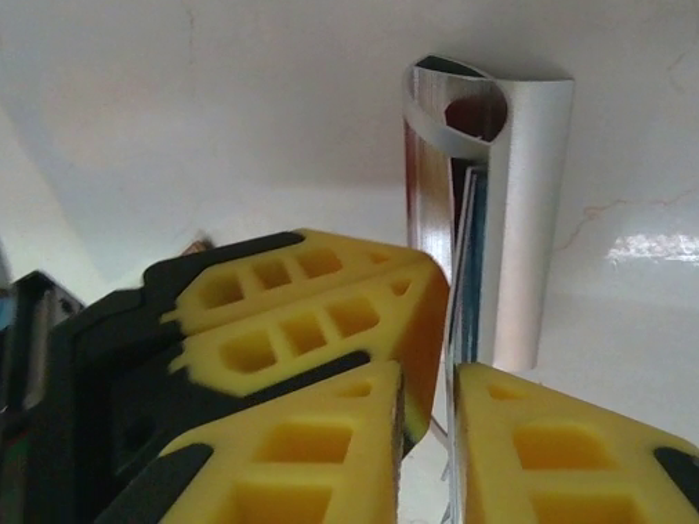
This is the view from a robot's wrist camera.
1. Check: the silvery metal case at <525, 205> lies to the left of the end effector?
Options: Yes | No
No
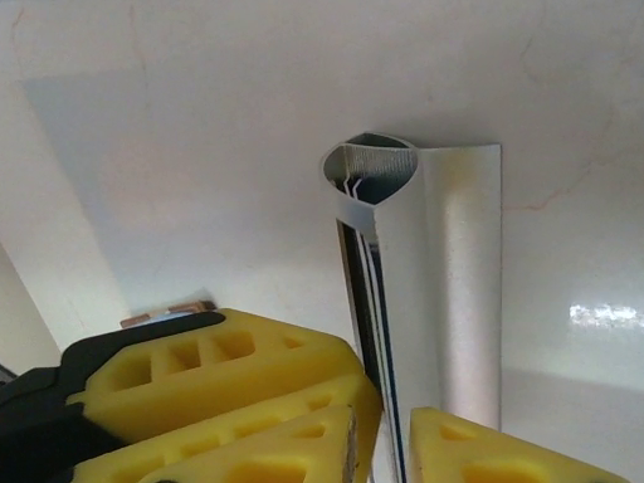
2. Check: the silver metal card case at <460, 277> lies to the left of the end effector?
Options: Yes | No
No
